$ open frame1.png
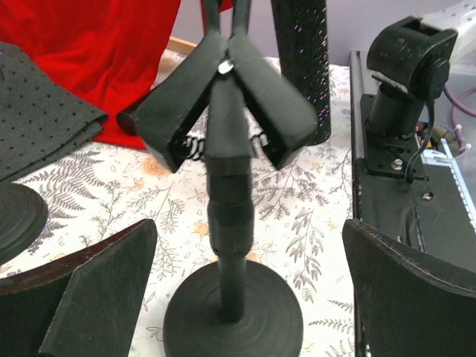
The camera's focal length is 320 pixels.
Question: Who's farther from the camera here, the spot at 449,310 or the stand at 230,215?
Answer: stand at 230,215

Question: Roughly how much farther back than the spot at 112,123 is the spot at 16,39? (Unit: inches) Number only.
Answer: 2.8

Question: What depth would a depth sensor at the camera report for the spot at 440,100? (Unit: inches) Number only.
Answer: 20.6

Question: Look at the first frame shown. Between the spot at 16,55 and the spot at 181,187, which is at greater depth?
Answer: spot at 16,55

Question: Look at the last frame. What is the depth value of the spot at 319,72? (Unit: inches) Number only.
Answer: 9.5

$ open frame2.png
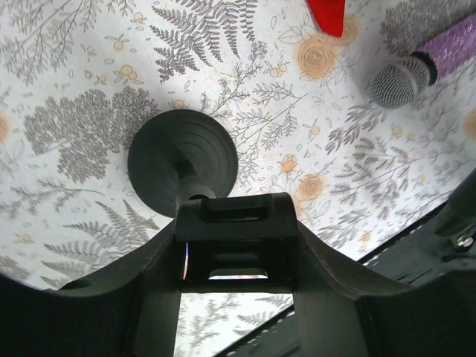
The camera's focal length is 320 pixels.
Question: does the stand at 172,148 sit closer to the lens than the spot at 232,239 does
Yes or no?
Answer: No

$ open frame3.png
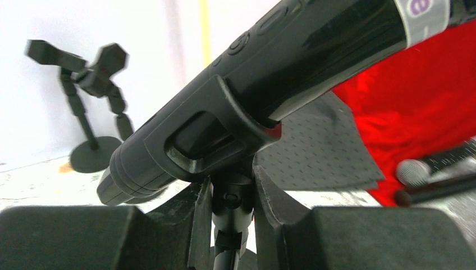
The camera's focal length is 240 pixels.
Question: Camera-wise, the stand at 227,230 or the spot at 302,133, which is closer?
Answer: stand at 227,230

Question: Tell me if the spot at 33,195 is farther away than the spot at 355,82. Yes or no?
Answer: No

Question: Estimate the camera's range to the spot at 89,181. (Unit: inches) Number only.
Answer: 18.7

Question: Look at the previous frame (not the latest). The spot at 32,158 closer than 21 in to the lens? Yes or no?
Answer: Yes

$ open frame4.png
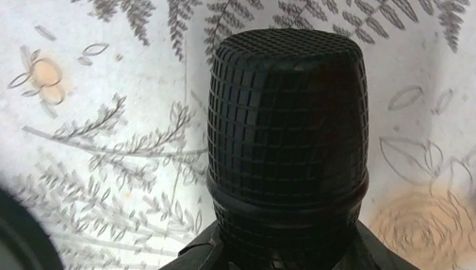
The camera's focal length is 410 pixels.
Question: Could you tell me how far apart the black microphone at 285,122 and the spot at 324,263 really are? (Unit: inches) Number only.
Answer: 1.8

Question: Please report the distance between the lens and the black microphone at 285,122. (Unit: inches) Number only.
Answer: 3.6

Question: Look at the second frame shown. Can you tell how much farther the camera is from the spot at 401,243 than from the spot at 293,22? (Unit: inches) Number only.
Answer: 2.4

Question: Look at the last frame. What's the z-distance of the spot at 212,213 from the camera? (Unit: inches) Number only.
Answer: 6.5

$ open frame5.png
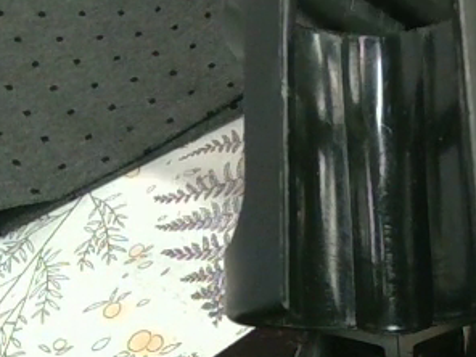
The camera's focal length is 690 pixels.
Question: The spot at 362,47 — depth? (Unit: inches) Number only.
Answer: 3.5

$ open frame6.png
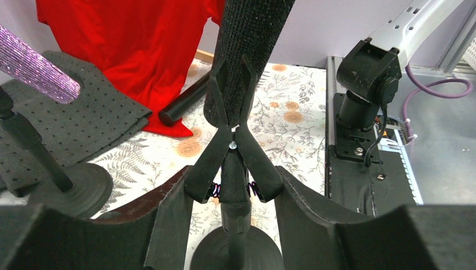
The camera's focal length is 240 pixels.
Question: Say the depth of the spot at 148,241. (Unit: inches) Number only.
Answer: 2.5

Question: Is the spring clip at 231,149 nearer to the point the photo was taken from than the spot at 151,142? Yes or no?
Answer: Yes

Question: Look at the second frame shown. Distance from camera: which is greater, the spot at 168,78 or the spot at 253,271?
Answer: spot at 168,78

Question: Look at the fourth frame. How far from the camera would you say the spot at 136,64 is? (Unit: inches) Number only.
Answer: 6.0

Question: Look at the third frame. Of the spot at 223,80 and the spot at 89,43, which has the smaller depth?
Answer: spot at 223,80

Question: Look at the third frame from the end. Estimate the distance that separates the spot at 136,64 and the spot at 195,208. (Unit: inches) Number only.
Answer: 2.3

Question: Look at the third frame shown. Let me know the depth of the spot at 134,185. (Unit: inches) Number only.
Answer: 4.8

